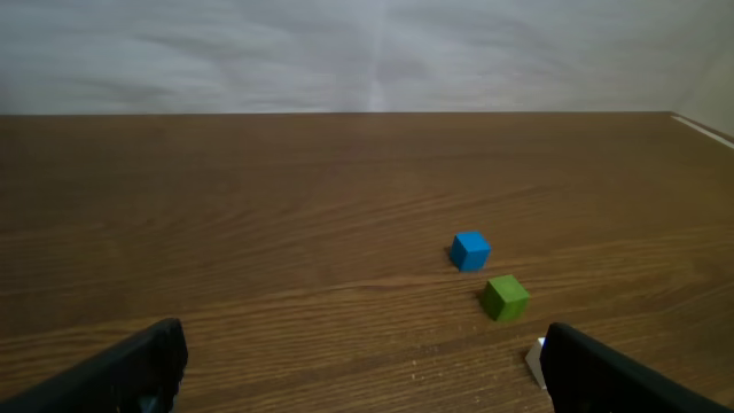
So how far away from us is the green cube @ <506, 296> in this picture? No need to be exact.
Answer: ~31 cm
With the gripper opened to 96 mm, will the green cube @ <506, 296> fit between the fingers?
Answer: yep
